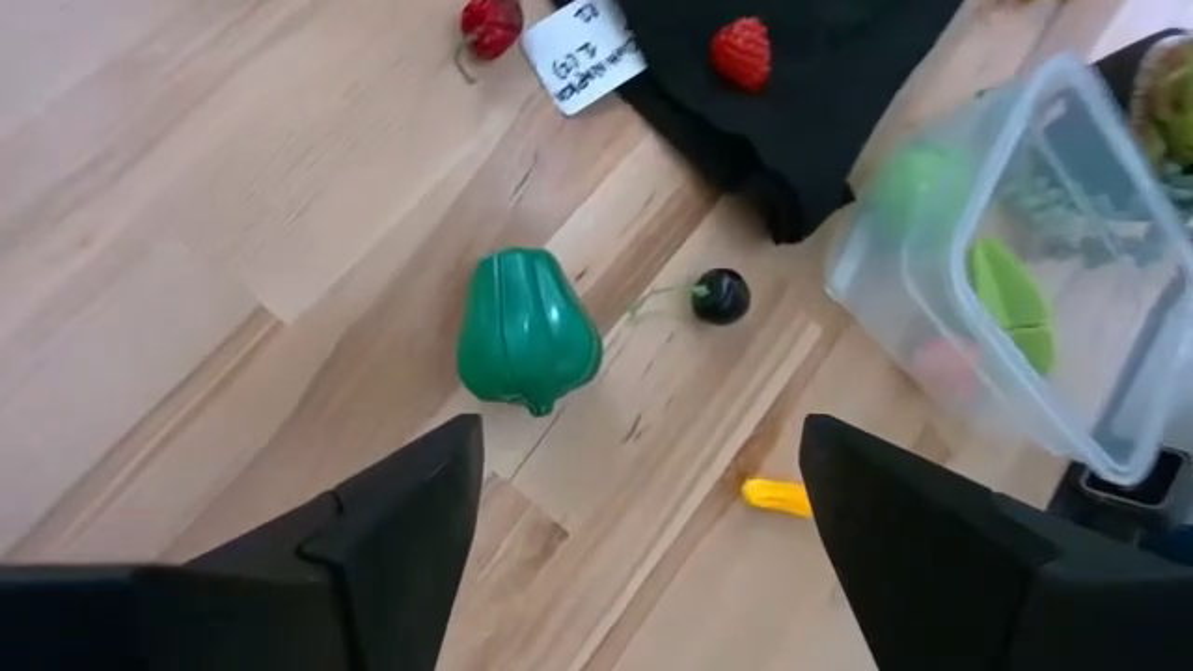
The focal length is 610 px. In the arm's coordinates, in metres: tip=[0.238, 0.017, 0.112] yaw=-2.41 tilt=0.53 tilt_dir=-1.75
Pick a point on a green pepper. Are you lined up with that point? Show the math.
Green pepper: at (532, 347)
Spot straight below the gripper: (503, 390)
Error right in the picture ≈ 0.008 m
Error up in the picture ≈ 0.015 m
Picture right, in the arm's axes = (cos(yaw), sin(yaw)) = (cos(-2.41), sin(-2.41)) = (-0.744, -0.668)
Picture up, in the arm's axes = (-sin(yaw), cos(yaw)) = (0.668, -0.744)
Move = error right * picture right + error up * picture up = 0.008 * (-0.744, -0.668) + 0.015 * (0.668, -0.744) = (0.004, -0.017) m
New position = tip + move = (0.238, 0.017) + (0.004, -0.017) = (0.242, 0.000) m
Length of the move = sqrt(0.004^2 + (-0.017)^2) = 0.017 m
Lined up (within 0.02 m)? 0.017 < 0.02, so yes
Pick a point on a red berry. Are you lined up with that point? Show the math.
Red berry: at (739, 40)
Spot straight below the gripper: (503, 390)
Error right in the picture ≈ 0.104 m
Error up in the picture ≈ 0.139 m
Picture right, in the arm's axes = (cos(yaw), sin(yaw)) = (cos(-2.41), sin(-2.41)) = (-0.744, -0.668)
Picture up, in the arm's axes = (-sin(yaw), cos(yaw)) = (0.668, -0.744)
Move = error right * picture right + error up * picture up = 0.104 * (-0.744, -0.668) + 0.139 * (0.668, -0.744) = (0.015, -0.173) m
New position = tip + move = (0.238, 0.017) + (0.015, -0.173) = (0.253, -0.156) m
Length of the move = sqrt(0.015^2 + (-0.173)^2) = 0.174 m
Lined up (within 0.02 m)? 0.174 >= 0.02, so no
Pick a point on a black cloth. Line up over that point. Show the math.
Black cloth: at (772, 142)
Spot straight below the gripper: (503, 390)
Error right in the picture ≈ 0.121 m
Error up in the picture ≈ 0.099 m
Picture right, in the arm's axes = (cos(yaw), sin(yaw)) = (cos(-2.41), sin(-2.41)) = (-0.744, -0.668)
Picture up, in the arm's axes = (-sin(yaw), cos(yaw)) = (0.668, -0.744)
Move = error right * picture right + error up * picture up = 0.121 * (-0.744, -0.668) + 0.099 * (0.668, -0.744) = (-0.024, -0.154) m
New position = tip + move = (0.238, 0.017) + (-0.024, -0.154) = (0.214, -0.137) m
Length of the move = sqrt((-0.024)^2 + (-0.154)^2) = 0.156 m
Lined up to begin with (within 0.02 m)? 0.156 >= 0.02, so no
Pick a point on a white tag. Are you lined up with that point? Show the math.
White tag: at (578, 45)
Spot straight below the gripper: (503, 390)
Error right in the picture ≈ 0.038 m
Error up in the picture ≈ 0.131 m
Picture right, in the arm's axes = (cos(yaw), sin(yaw)) = (cos(-2.41), sin(-2.41)) = (-0.744, -0.668)
Picture up, in the arm's axes = (-sin(yaw), cos(yaw)) = (0.668, -0.744)
Move = error right * picture right + error up * picture up = 0.038 * (-0.744, -0.668) + 0.131 * (0.668, -0.744) = (0.059, -0.123) m
New position = tip + move = (0.238, 0.017) + (0.059, -0.123) = (0.297, -0.106) m
Length of the move = sqrt(0.059^2 + (-0.123)^2) = 0.136 m
Lined up (within 0.02 m)? 0.136 >= 0.02, so no
